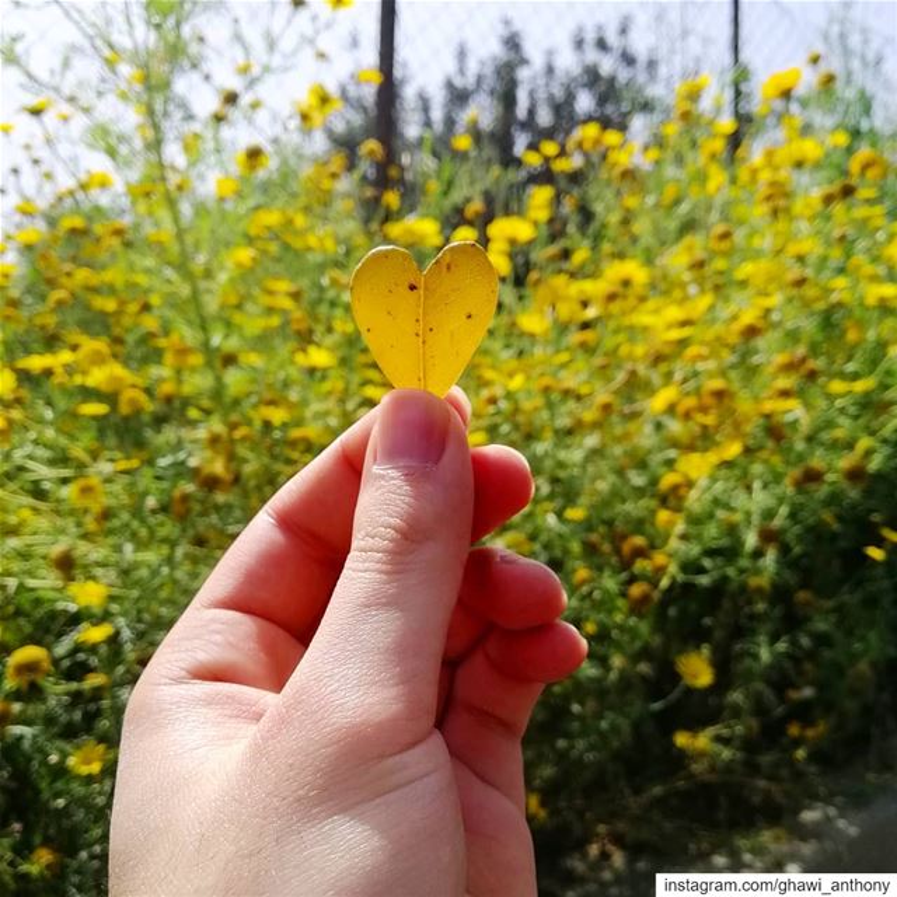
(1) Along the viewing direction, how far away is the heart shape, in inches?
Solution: 11.7
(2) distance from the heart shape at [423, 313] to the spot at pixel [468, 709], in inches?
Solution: 5.3
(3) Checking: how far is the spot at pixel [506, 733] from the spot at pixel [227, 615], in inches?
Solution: 3.2
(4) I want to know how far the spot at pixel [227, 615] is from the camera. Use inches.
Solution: 14.2
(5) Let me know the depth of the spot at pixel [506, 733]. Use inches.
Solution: 15.4
